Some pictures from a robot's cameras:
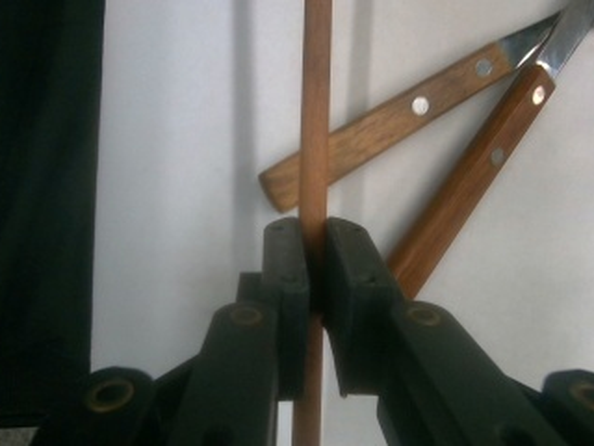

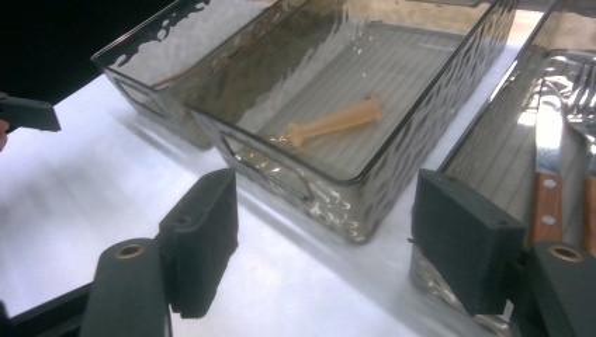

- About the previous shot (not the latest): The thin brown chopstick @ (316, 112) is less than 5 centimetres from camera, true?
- No
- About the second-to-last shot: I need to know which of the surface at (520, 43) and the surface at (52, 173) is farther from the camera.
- The surface at (52, 173)
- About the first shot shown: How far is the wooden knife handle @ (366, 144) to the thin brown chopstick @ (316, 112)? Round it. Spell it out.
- Six centimetres
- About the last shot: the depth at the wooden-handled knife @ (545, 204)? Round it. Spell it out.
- Eighteen centimetres
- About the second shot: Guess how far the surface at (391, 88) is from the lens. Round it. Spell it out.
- Twenty-nine centimetres
